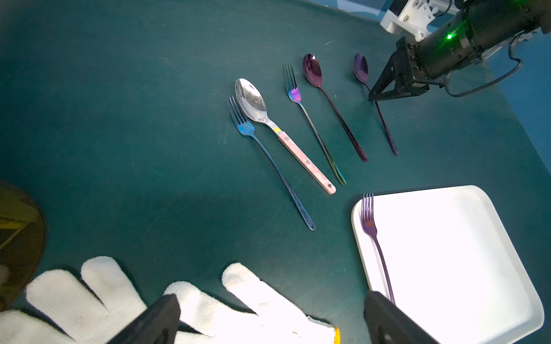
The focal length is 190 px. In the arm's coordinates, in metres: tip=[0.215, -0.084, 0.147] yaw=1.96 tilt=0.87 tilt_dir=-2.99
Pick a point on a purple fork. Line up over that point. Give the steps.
Purple fork: at (366, 215)
Where the gripper would land: (240, 276)
Offset right in the image ≈ 0.176 m
Offset up in the image ≈ 0.071 m
Image right, in the arm's axes = (cos(yaw), sin(yaw)) = (cos(1.96), sin(1.96)) = (-0.379, 0.925)
Image up, in the arm's axes = (-sin(yaw), cos(yaw)) = (-0.925, -0.379)
Move = offset right × image right + offset up × image up = 0.176 × (-0.379, 0.925) + 0.071 × (-0.925, -0.379) = (-0.132, 0.136) m
Target = tip + move = (0.215, -0.084) + (-0.132, 0.136) = (0.083, 0.052) m
Distance to move = √((-0.132)² + 0.136²) = 0.190 m
Lined up already (within 0.02 m)? 0.190 ≥ 0.02, so no
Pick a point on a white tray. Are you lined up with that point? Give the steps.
White tray: at (463, 289)
Where the gripper would land: (240, 276)
Offset right in the image ≈ 0.336 m
Offset up in the image ≈ -0.023 m
Image right, in the arm's axes = (cos(yaw), sin(yaw)) = (cos(1.96), sin(1.96)) = (-0.379, 0.925)
Image up, in the arm's axes = (-sin(yaw), cos(yaw)) = (-0.925, -0.379)
Move = offset right × image right + offset up × image up = 0.336 × (-0.379, 0.925) + (-0.023) × (-0.925, -0.379) = (-0.106, 0.320) m
Target = tip + move = (0.215, -0.084) + (-0.106, 0.320) = (0.109, 0.236) m
Distance to move = √((-0.106)² + 0.320²) = 0.337 m
Lined up (within 0.02 m)? 0.337 ≥ 0.02, so no
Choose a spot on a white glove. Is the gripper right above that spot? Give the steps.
White glove: at (280, 324)
Where the gripper would land: (240, 276)
Offset right in the image ≈ 0.044 m
Offset up in the image ≈ -0.045 m
Image right, in the arm's axes = (cos(yaw), sin(yaw)) = (cos(1.96), sin(1.96)) = (-0.379, 0.925)
Image up, in the arm's axes = (-sin(yaw), cos(yaw)) = (-0.925, -0.379)
Move = offset right × image right + offset up × image up = 0.044 × (-0.379, 0.925) + (-0.045) × (-0.925, -0.379) = (0.025, 0.058) m
Target = tip + move = (0.215, -0.084) + (0.025, 0.058) = (0.240, -0.026) m
Distance to move = √(0.025² + 0.058²) = 0.063 m
Lined up (within 0.02 m)? 0.063 ≥ 0.02, so no
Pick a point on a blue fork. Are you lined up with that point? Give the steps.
Blue fork: at (245, 128)
Where the gripper would land: (240, 276)
Offset right in the image ≈ -0.002 m
Offset up in the image ≈ 0.184 m
Image right, in the arm's axes = (cos(yaw), sin(yaw)) = (cos(1.96), sin(1.96)) = (-0.379, 0.925)
Image up, in the arm's axes = (-sin(yaw), cos(yaw)) = (-0.925, -0.379)
Move = offset right × image right + offset up × image up = -0.002 × (-0.379, 0.925) + 0.184 × (-0.925, -0.379) = (-0.169, -0.072) m
Target = tip + move = (0.215, -0.084) + (-0.169, -0.072) = (0.046, -0.156) m
Distance to move = √((-0.169)² + (-0.072)²) = 0.184 m
Lined up (within 0.02 m)? 0.184 ≥ 0.02, so no
